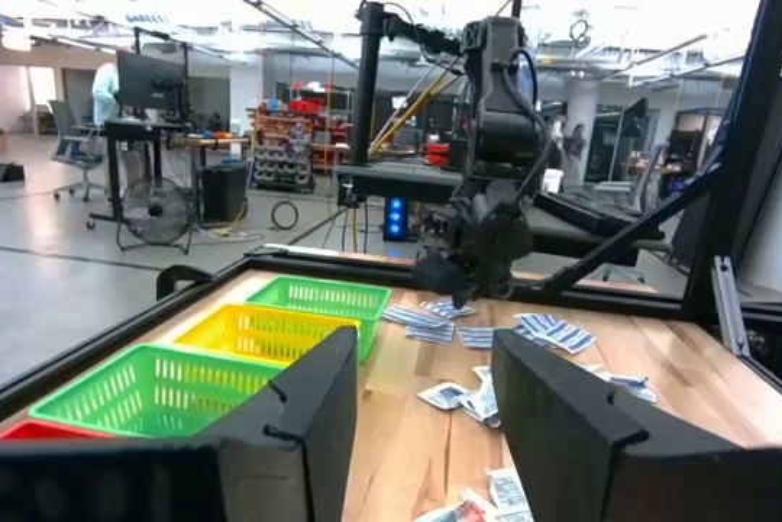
L/R offset to the green basket at pixel (x=161, y=390) (cm) ... left by 19.7
fingertip plane to the green basket at pixel (x=161, y=390) (cm) ... 22.7
EE vertical move in image to aim at the green basket at pixel (x=161, y=390) ... down
